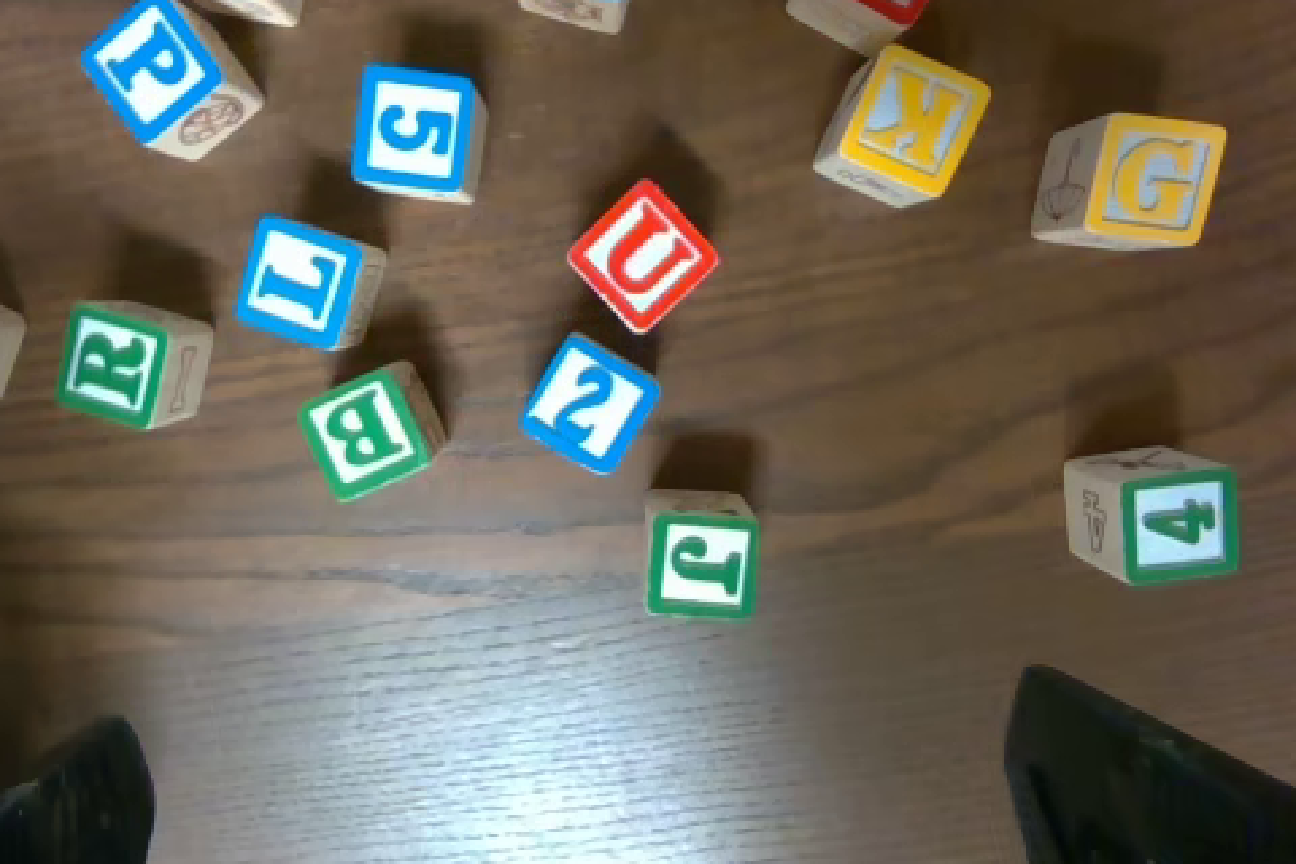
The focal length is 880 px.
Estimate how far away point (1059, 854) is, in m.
0.086
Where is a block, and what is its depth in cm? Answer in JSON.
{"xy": [1129, 168], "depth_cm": 22.3}
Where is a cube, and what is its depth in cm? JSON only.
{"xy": [1154, 514], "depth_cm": 23.7}
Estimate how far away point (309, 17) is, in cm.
25.7
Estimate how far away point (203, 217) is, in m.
0.269
